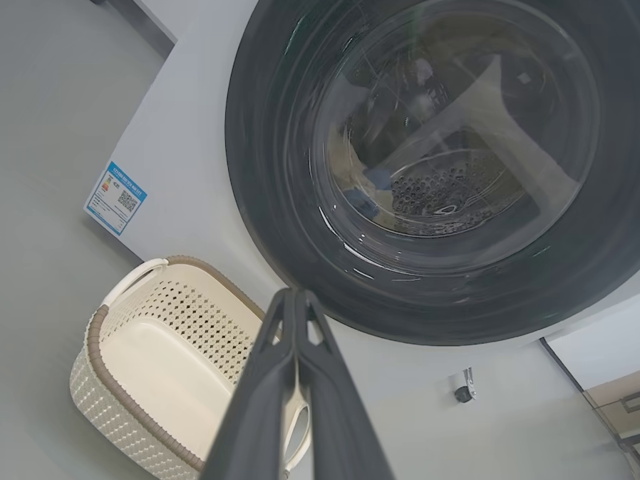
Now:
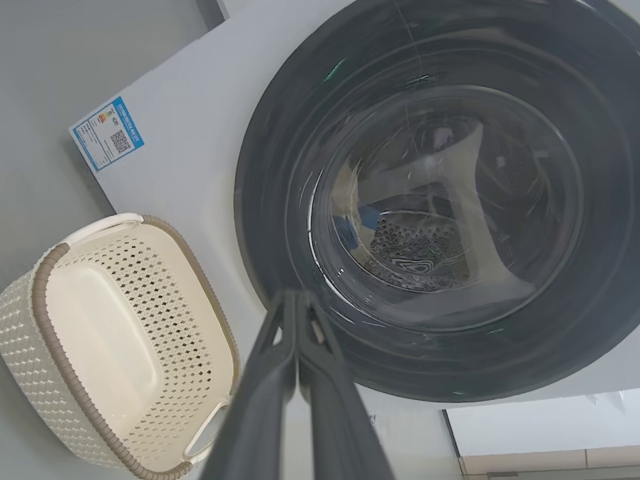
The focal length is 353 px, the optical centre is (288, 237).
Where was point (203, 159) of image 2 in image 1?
[201, 186]
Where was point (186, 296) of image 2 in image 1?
[234, 317]
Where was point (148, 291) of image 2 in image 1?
[200, 325]
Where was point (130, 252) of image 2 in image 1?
[171, 295]
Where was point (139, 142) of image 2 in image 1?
[142, 195]
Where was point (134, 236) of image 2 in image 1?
[168, 279]
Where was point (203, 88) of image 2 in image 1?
[174, 122]
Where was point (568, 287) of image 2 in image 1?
[612, 170]
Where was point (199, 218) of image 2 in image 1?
[220, 242]
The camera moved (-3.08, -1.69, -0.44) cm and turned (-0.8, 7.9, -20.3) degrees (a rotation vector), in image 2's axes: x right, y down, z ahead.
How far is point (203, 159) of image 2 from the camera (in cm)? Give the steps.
Match in image 1: (201, 186)
Lens distortion: small
With the camera's turn undone = (201, 186) rotated by (0.8, -7.9, 20.3) degrees = (173, 142)
Disparity in x = 173 - 203 = -30 px
Pixels from centre = 173 - 288 = -115 px
Depth = (focal length * move right - pixels from centre * move ahead) / disparity = (353 * (-3.08) - (-115) * (-0.44)) / (-30) = (-1087.24 - 50.6) / (-30) = -1137.84 / (-30) = 37.9 cm
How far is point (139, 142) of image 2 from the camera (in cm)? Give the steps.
Match in image 1: (142, 195)
Lens distortion: small
With the camera's turn undone = (142, 195) rotated by (0.8, -7.9, 20.3) degrees = (109, 127)
Disparity in x = 109 - 139 = -30 px
Pixels from centre = 109 - 288 = -179 px
Depth = (focal length * move right - pixels from centre * move ahead) / disparity = (353 * (-3.08) - (-179) * (-0.44)) / (-30) = (-1087.24 - 78.76) / (-30) = -1166 / (-30) = 38.9 cm
